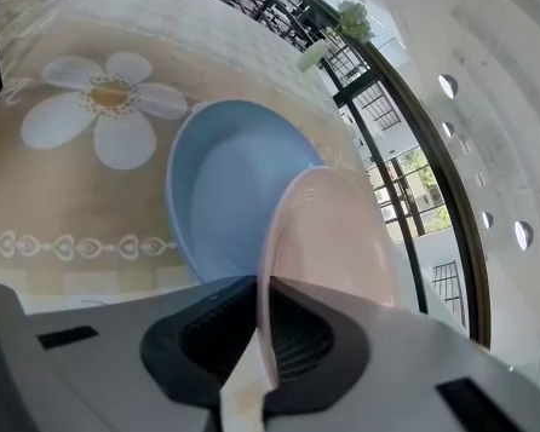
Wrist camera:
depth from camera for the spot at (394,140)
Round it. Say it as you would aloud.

Five hundred forty-four centimetres.

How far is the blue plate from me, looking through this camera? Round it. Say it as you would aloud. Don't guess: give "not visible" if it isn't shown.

Twenty centimetres.

